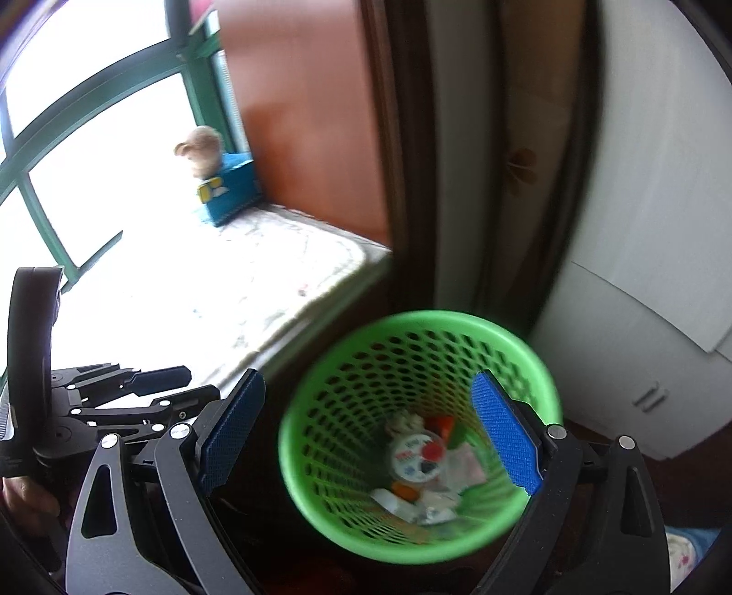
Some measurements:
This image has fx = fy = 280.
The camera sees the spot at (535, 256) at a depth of 54.7 centimeters.
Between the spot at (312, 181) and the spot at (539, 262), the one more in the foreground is the spot at (312, 181).
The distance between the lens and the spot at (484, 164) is 43.3 centimeters.
